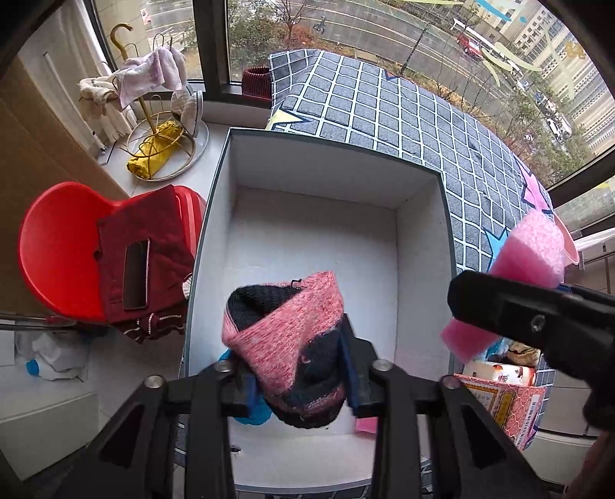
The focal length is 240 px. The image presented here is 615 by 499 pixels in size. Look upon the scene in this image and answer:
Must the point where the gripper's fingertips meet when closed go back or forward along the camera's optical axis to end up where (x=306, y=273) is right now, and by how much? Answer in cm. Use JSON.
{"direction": "forward", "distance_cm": 11.6}

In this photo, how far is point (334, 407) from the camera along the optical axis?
3.28 inches

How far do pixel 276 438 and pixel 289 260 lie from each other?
195 mm

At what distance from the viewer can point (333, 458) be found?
0.163 m

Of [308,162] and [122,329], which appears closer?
[308,162]

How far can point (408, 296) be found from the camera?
0.240m

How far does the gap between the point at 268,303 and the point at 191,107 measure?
0.888 m

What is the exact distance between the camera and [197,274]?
0.139 meters

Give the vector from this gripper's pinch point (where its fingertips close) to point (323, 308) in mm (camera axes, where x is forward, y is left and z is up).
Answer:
(-34, -9, 16)

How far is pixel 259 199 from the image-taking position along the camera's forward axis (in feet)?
0.837

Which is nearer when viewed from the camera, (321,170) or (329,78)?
(321,170)

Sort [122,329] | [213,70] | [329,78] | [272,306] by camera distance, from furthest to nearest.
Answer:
1. [213,70]
2. [122,329]
3. [329,78]
4. [272,306]

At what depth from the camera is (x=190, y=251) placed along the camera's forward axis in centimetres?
46.5

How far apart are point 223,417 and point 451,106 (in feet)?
1.987

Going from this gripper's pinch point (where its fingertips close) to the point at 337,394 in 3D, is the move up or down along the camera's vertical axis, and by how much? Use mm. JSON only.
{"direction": "down", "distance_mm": 18}

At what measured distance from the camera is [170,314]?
16.99 inches

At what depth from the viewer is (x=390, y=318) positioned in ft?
0.823

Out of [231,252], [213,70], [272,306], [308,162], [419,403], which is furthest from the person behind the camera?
[213,70]

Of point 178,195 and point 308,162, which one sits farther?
point 178,195

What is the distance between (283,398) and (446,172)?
0.398 metres

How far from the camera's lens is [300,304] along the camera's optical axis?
87mm

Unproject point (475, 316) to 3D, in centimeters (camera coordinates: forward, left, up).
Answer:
(6.1, -5.7, -1.8)

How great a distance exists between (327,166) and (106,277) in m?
0.532

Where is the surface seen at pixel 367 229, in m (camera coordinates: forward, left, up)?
(0.269, -0.077, 0.038)

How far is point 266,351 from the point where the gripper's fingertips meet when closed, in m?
0.058

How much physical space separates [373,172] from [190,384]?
0.728 feet

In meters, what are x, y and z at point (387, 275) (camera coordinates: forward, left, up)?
(0.261, -0.099, -0.015)
